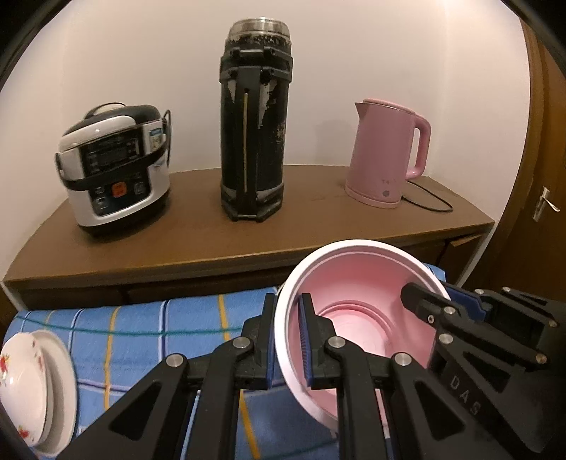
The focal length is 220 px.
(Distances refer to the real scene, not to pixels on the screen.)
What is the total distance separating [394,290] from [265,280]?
205 millimetres

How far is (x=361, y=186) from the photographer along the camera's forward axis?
0.45 meters

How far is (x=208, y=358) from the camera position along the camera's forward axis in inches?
2.85

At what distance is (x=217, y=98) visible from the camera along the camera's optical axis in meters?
0.47

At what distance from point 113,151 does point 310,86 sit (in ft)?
1.76

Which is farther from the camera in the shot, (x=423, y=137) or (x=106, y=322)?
(x=423, y=137)

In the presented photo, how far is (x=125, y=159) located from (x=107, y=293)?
206 millimetres

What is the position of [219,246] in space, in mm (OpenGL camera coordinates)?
(-91, -4, -294)

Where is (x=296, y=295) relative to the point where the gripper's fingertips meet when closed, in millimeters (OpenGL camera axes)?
(7, 5, 8)

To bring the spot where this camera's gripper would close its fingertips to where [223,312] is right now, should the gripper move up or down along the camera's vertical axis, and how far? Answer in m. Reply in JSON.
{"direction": "down", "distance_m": 0.053}

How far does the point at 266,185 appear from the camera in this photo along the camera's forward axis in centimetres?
33.5

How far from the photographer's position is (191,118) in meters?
0.48

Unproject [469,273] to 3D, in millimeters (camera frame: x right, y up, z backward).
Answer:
(746, -121, -642)

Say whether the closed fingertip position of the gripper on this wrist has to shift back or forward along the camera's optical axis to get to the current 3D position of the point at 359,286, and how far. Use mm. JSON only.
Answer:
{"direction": "forward", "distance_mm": 21}

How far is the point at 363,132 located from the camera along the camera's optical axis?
0.40 meters

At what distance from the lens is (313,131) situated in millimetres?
594

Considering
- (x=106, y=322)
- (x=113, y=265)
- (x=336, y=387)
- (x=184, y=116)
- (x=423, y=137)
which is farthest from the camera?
(x=184, y=116)

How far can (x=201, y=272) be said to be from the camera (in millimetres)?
275

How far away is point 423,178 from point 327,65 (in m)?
0.60

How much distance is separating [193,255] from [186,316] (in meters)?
0.08

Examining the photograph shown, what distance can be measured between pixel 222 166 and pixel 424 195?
578 millimetres

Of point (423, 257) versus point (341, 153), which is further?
point (341, 153)

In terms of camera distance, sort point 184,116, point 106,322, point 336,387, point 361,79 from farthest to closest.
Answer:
point 361,79 > point 184,116 > point 106,322 > point 336,387

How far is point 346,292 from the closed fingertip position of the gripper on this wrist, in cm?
5.0

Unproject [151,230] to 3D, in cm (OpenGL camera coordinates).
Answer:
(-22.1, 2.2, -31.2)

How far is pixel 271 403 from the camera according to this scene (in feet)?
0.57

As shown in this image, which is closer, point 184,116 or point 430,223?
point 430,223
